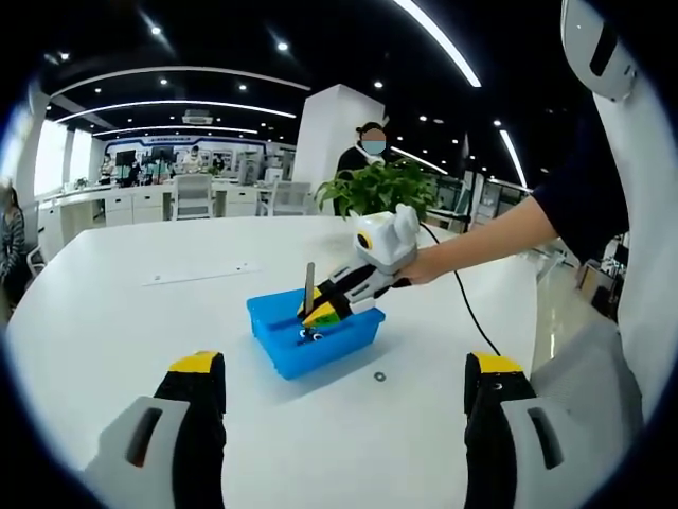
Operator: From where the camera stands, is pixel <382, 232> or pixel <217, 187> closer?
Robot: Pixel <382, 232>.
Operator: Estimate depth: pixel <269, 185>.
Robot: 115.7 inches.
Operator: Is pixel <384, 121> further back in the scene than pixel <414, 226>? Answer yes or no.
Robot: Yes.
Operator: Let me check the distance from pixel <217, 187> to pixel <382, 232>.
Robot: 105.6 inches.
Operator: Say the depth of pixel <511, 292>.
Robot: 23.9 inches.
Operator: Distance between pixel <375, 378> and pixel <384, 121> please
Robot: 171.7 inches.
